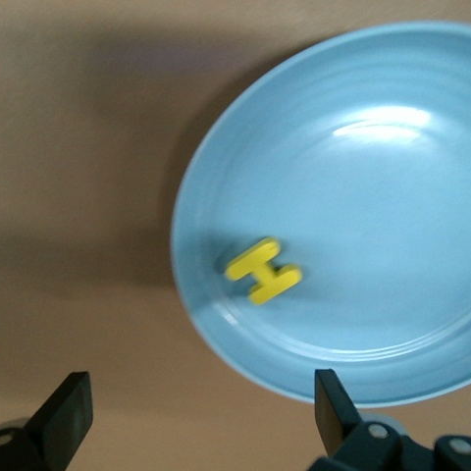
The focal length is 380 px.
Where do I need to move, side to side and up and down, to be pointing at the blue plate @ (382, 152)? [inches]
3.3in to the right and 3.8in up.
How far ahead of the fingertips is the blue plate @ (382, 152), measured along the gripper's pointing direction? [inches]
Something like 1.0in.
